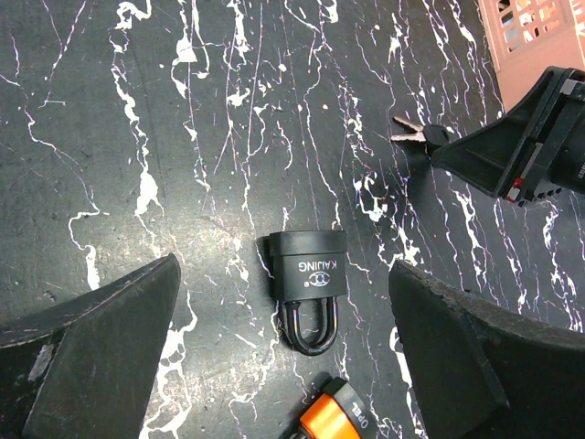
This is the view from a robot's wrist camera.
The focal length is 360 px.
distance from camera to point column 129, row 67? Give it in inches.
Roughly 9.3 in.
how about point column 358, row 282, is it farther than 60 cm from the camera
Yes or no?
no
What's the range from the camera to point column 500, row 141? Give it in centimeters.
It's 28.6 cm away.
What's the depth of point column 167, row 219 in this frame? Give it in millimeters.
Close to 232 mm.
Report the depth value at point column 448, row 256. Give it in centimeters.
Somewhere near 35.4 cm.
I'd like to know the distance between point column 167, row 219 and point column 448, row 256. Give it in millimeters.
~270 mm
